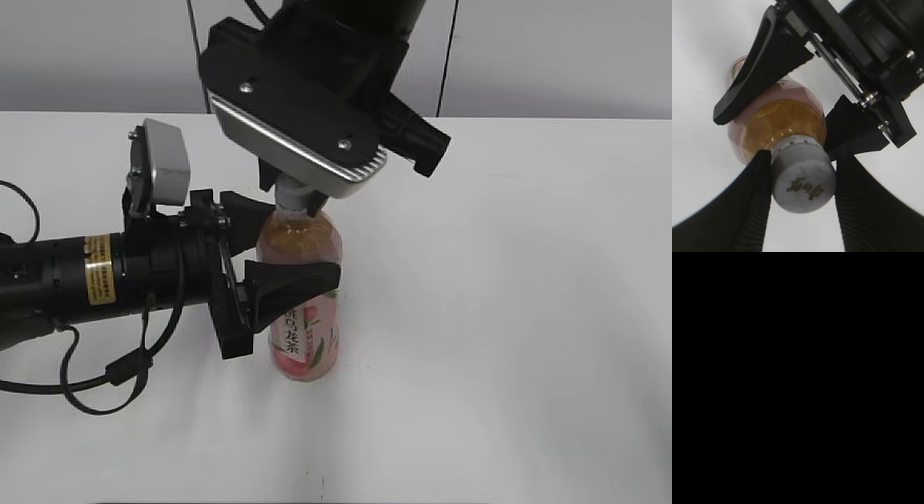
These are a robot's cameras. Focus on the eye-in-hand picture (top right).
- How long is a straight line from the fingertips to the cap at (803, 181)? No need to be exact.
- around 1 centimetre
